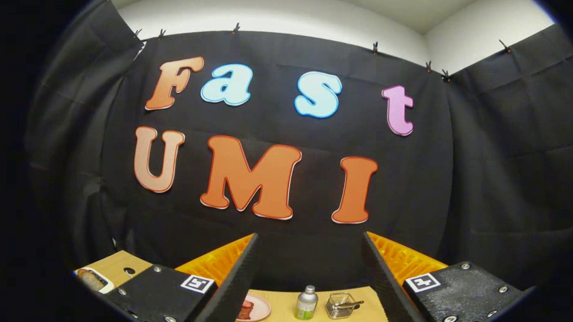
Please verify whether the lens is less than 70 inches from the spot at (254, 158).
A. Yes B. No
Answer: A. Yes
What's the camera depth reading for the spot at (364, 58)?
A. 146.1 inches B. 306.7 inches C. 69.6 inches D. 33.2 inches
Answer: D. 33.2 inches
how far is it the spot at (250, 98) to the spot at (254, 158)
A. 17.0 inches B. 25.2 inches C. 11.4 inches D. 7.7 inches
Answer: C. 11.4 inches
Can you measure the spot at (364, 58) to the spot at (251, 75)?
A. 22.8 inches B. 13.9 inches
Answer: A. 22.8 inches
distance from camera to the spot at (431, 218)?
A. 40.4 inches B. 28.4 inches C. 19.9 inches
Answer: B. 28.4 inches
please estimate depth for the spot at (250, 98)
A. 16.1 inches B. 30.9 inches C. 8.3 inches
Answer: B. 30.9 inches
